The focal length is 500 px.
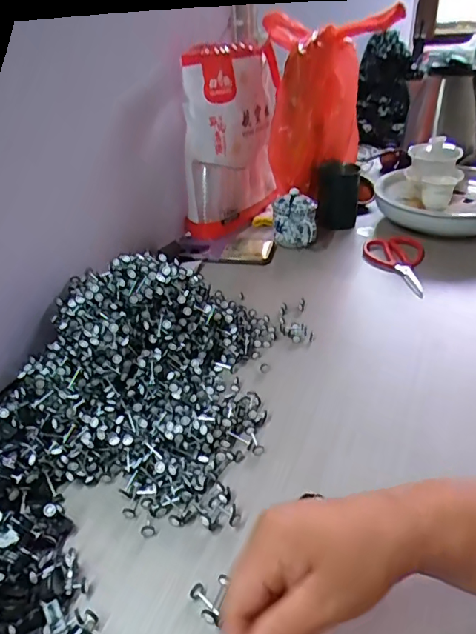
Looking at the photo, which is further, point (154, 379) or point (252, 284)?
point (252, 284)

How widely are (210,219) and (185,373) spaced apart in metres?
0.379

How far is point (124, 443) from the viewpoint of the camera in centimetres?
44.6

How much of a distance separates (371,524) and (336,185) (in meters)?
0.656

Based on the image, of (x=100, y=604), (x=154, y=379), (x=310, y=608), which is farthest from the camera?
(x=154, y=379)

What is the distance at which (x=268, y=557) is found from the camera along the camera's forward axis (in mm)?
267

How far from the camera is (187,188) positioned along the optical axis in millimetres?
795

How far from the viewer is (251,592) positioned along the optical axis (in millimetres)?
266

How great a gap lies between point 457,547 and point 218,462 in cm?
22.4

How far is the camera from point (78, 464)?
44.1 cm

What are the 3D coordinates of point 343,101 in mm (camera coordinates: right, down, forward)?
(167, -340, 783)

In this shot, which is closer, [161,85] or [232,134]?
[161,85]

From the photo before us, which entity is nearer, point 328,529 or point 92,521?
point 328,529

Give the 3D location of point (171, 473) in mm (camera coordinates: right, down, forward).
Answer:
(-57, 136, 429)

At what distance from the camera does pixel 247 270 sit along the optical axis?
2.452ft

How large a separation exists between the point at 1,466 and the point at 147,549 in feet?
0.459

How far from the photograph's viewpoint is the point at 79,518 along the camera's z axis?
0.416 metres

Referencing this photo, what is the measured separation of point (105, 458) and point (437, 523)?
29.2 cm

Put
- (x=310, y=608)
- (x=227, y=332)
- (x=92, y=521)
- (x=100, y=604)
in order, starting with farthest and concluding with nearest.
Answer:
(x=227, y=332) > (x=92, y=521) > (x=100, y=604) > (x=310, y=608)

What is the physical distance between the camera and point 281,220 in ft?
2.581

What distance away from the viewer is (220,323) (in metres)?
0.574

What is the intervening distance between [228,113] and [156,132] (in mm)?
120

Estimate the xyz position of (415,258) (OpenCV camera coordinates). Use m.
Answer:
(0.277, -0.091, 0.774)
